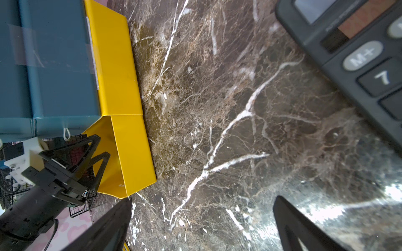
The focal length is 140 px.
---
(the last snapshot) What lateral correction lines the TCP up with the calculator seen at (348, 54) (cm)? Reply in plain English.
9 cm to the right, roughly.
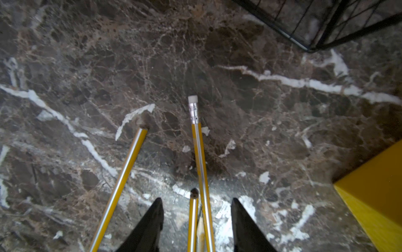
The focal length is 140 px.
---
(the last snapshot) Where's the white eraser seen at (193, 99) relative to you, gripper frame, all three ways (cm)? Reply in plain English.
The move is 0 cm to the left, 6 cm up and 4 cm forward.
